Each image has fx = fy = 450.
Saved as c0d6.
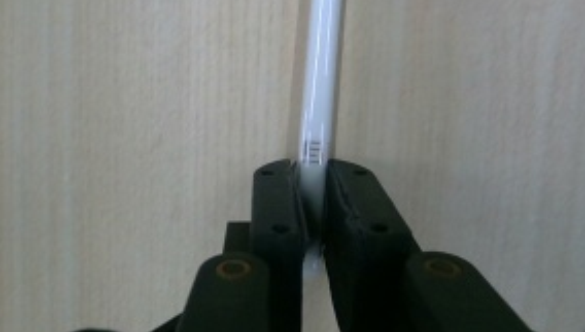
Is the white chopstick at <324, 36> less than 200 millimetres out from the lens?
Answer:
Yes
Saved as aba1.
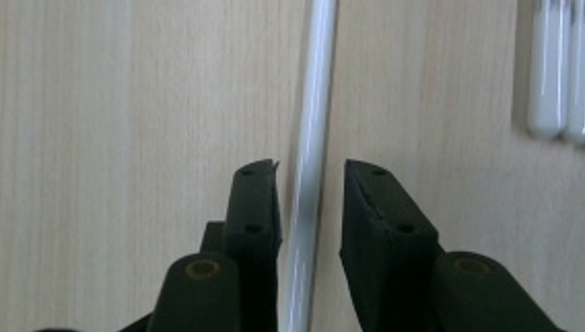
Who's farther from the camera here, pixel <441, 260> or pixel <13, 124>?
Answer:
pixel <13, 124>
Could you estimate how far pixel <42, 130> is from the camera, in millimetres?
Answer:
129
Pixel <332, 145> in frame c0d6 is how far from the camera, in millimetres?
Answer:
106
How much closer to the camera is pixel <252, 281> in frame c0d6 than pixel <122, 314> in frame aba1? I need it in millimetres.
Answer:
63
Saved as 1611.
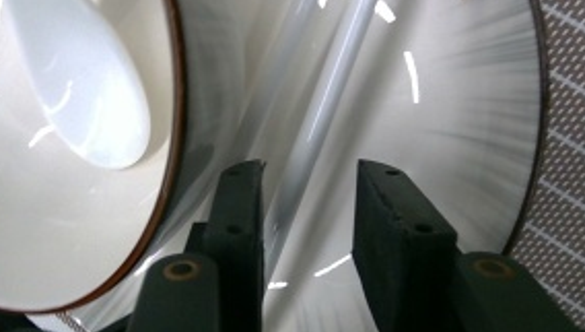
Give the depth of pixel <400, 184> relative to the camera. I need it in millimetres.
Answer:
90
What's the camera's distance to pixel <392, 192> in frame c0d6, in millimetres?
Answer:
111
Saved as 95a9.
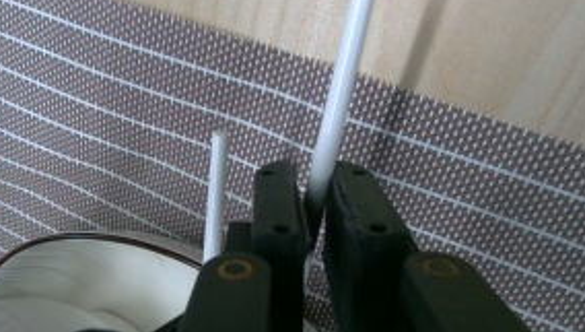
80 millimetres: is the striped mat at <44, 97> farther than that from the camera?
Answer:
Yes
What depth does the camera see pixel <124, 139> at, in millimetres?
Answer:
160
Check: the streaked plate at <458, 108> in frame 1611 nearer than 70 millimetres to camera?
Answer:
No
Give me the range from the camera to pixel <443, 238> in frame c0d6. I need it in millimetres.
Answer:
112
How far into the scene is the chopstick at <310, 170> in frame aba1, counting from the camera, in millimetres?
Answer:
123
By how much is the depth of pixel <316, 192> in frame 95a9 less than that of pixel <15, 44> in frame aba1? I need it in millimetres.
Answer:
31
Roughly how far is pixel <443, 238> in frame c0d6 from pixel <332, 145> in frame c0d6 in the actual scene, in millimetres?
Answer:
36
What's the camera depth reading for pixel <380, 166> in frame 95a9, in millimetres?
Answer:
132
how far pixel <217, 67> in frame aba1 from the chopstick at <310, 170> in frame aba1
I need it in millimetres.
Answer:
38
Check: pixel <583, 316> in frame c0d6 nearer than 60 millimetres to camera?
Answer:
No
